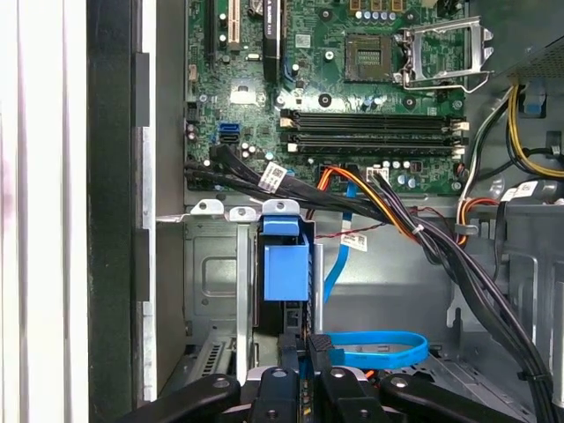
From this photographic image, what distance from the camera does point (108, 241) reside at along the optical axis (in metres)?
0.146

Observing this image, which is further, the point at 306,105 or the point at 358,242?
the point at 306,105

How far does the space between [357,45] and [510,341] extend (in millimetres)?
253

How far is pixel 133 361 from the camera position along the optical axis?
0.149m

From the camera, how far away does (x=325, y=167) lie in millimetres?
281

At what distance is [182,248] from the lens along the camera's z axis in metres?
0.311

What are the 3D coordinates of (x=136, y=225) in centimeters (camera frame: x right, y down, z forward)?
(-6.2, 0.4, 15.0)

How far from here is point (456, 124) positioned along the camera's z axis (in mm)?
294

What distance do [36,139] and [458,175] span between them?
38.2cm

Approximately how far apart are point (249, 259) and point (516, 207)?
191 millimetres

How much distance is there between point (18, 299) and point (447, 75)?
43.2 centimetres

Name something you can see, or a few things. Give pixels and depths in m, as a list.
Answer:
- blue carrier (287, 264): 0.165 m
- green motherboard (335, 79): 0.305 m

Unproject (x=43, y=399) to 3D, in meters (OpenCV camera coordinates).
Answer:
(-0.219, 0.171, 0.321)

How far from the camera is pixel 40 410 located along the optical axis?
321 millimetres

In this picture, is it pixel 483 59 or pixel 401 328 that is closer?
pixel 483 59

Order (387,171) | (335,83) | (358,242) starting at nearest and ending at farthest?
(358,242) → (387,171) → (335,83)

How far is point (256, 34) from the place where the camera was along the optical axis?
299 millimetres

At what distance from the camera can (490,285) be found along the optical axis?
0.226 metres
